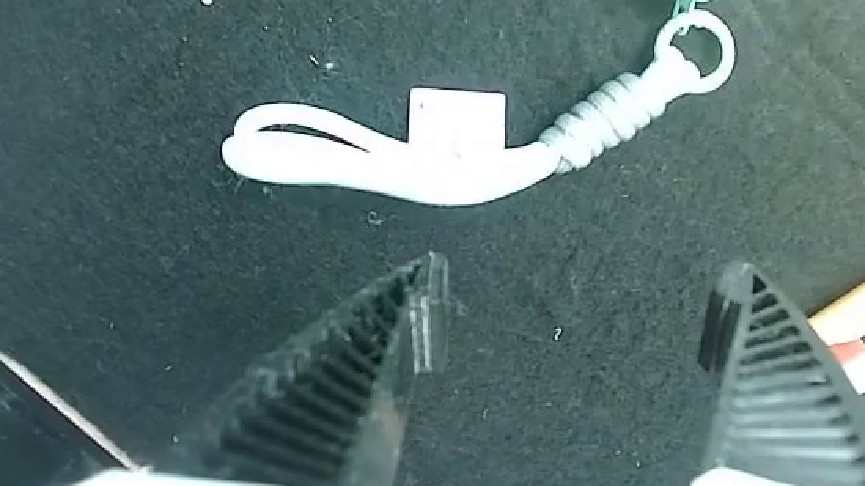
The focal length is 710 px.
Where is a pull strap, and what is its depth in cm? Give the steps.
Location: (393, 154)
Edge pixels: (254, 179), (730, 75)
Span in the image = √((730 - 254)² + (179 - 75)²) = 487 px
Physical span ≈ 15.2 cm
Distance = focal length × physical span / span in the image = 710 × 15.2 / 487 = 22.2 cm
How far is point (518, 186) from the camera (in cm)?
22.5
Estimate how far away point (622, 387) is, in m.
0.25
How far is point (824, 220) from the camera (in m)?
0.24
